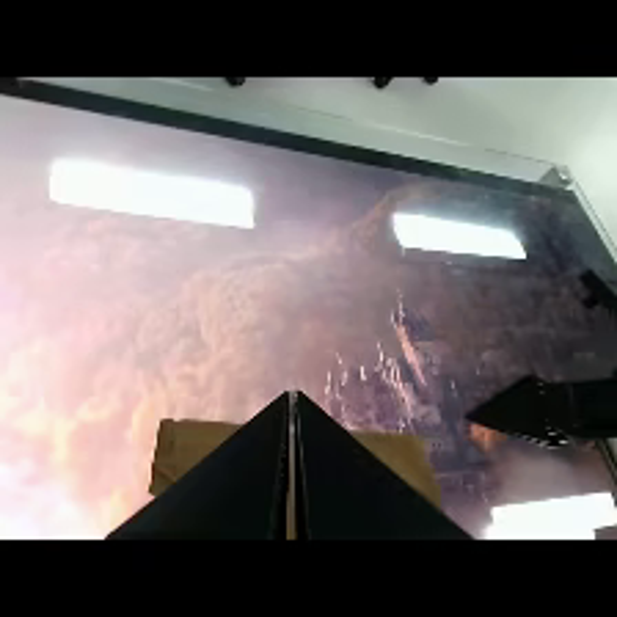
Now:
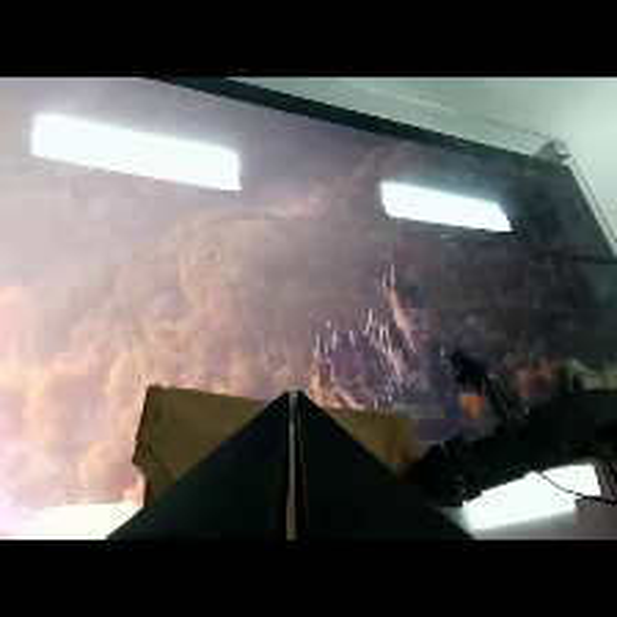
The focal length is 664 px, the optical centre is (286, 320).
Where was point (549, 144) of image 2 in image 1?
[552, 171]
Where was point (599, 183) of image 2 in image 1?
[602, 204]
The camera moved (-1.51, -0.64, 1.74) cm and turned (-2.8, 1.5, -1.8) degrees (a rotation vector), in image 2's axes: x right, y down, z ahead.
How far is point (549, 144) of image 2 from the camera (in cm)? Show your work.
Match in image 1: (552, 171)
Lens distortion: small
Without the rotation = (552, 171) rotated by (2.8, -1.5, 1.8) degrees = (540, 146)
Disparity in x = 540 - 549 = -9 px, too small to triangulate
Depth by eye ≈ 138.2 cm
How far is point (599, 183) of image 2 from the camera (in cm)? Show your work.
Match in image 1: (602, 204)
Lens distortion: small
Without the rotation = (602, 204) rotated by (2.8, -1.5, 1.8) degrees = (588, 182)
Disparity in x = 588 - 599 = -11 px
Pixels from centre = 588 - 286 = 302 px
Depth = (focal length × move right - pixels from centre × move ahead) / disparity = (664 × (-1.51) - 302 × 1.74) / (-11) = (-1002.64 - 525.48) / (-11) = -1528.12 / (-11) = 138.9 cm
